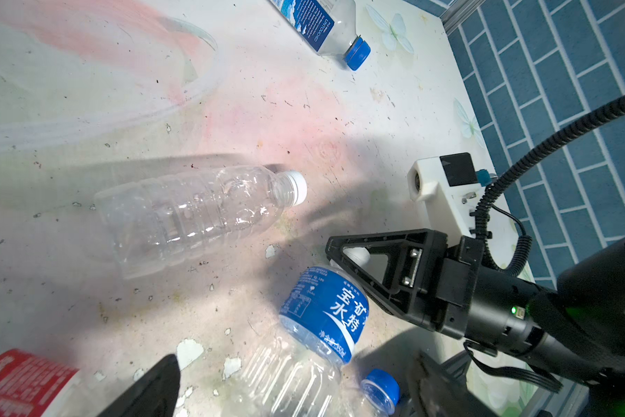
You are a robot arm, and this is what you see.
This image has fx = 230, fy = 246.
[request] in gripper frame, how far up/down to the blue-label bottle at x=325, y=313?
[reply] down: 4.0 centimetres
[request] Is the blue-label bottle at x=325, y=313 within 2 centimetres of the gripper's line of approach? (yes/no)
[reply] no
